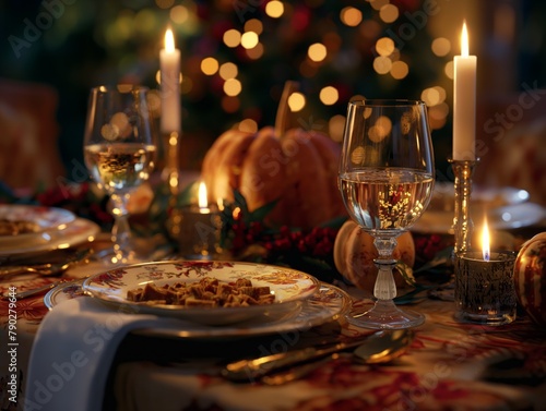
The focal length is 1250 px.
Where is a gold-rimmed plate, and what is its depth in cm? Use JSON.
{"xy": [196, 272], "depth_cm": 118.3}
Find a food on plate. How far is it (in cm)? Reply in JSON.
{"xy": [203, 293], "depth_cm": 107.2}
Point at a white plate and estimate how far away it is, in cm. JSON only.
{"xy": [301, 322], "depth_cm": 103.1}
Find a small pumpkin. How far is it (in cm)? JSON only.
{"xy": [277, 172], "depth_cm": 153.6}
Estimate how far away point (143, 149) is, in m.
1.44
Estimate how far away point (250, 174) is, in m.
1.55
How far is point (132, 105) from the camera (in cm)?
142.8
